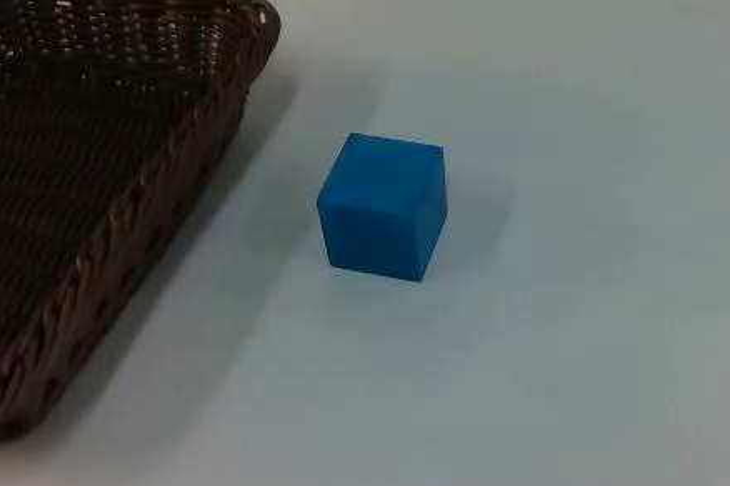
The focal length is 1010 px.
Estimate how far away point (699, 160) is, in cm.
56.5
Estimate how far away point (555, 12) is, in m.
0.659
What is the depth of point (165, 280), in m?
0.510
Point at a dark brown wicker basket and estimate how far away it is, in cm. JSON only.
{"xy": [114, 72], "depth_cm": 59.6}
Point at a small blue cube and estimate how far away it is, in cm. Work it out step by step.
Pixel: (380, 205)
Opposite edges: (370, 271), (393, 140)
Span in the image = sqrt((393 - 370)^2 + (271 - 140)^2) = 133 px
Physical span ≈ 6.6 cm
Distance = focal length * physical span / span in the image = 1010 * 6.6 / 133 = 50.1 cm
